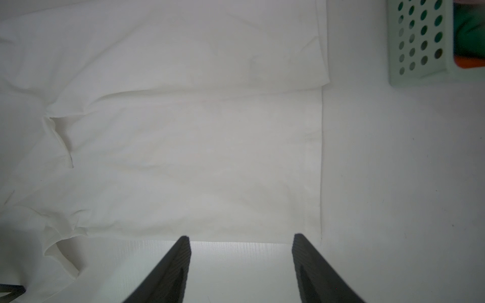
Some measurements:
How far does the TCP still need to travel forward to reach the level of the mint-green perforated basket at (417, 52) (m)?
0.155 meters more.

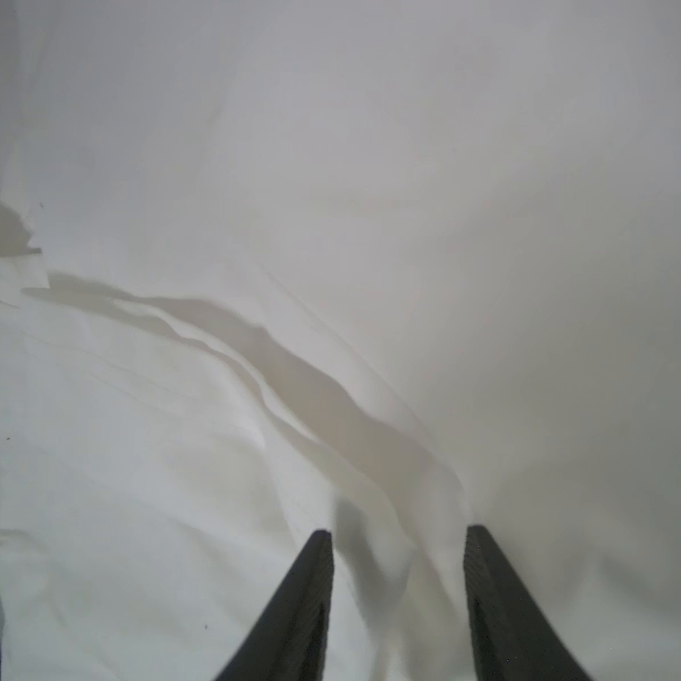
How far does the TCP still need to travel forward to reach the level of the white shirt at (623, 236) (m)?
0.034 meters more.

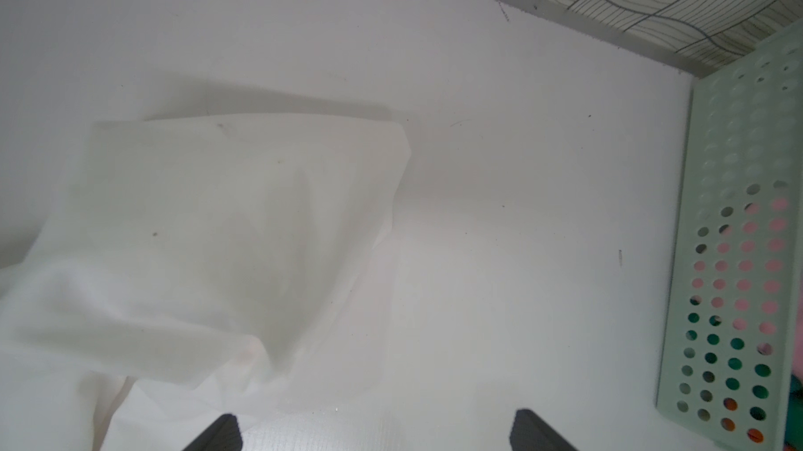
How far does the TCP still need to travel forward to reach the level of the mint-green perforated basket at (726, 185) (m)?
0.200 meters more.

